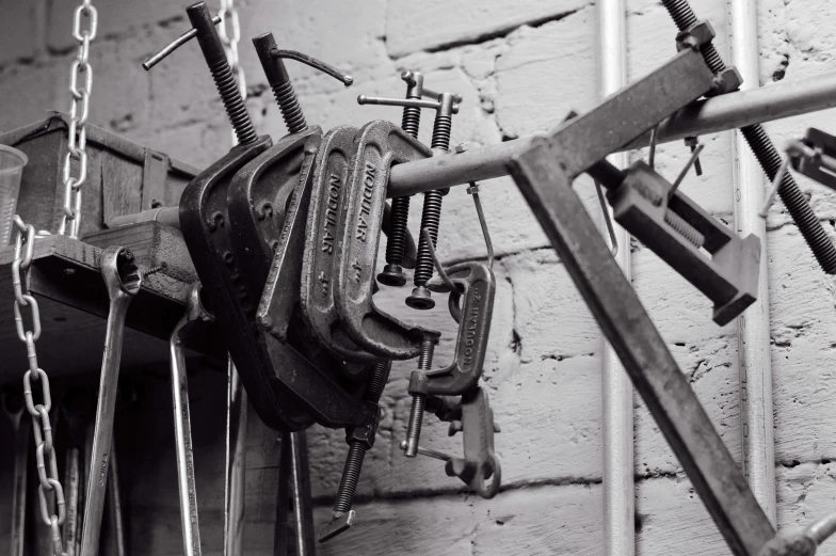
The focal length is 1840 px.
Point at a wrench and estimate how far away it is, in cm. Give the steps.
Location: (183, 418)
Opposite edges: (186, 555), (192, 286)
Size in the image = sqrt((192 - 186)^2 + (555 - 286)^2) = 269 px
Actual size: about 21.4 cm
Distance from the camera = focal length * actual size / size in the image = 1840 * 21.4 / 269 = 146.4 cm
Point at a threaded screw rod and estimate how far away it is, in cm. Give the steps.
Location: (432, 208)
Opposite edges: (417, 308), (449, 93)
Size in the image = sqrt((449 - 417)^2 + (308 - 93)^2) = 217 px
Actual size: about 16.5 cm
Distance from the camera = focal length * actual size / size in the image = 1840 * 16.5 / 217 = 139.9 cm
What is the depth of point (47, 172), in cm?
152.1
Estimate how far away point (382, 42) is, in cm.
175.3
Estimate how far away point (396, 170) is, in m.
1.364
